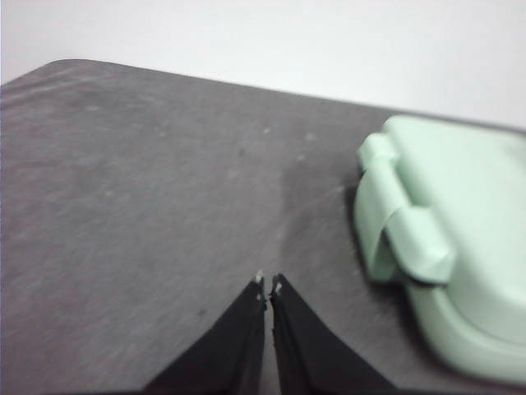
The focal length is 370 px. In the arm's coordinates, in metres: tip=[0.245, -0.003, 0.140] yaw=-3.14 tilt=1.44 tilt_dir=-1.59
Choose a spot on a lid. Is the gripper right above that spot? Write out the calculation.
Lid: at (442, 185)
Going straight down, the gripper lands: below the picture
Offset right in the picture ≈ 0.129 m
Offset up in the picture ≈ 0.150 m
Picture right, in the arm's axes = (cos(yaw), sin(yaw)) = (cos(-3.14), sin(-3.14)) = (-1.000, -0.002)
Picture up, in the arm's axes = (-sin(yaw), cos(yaw)) = (0.002, -1.000)
Move = offset right * picture right + offset up * picture up = 0.129 * (-1.000, -0.002) + 0.150 * (0.002, -1.000) = (-0.129, -0.150) m
Target = tip + move = (0.245, -0.003) + (-0.129, -0.150) = (0.116, -0.153) m
Length of the move = sqrt((-0.129)^2 + (-0.150)^2) = 0.198 m
Lined up (within 0.02 m)? 0.198 >= 0.02, so no
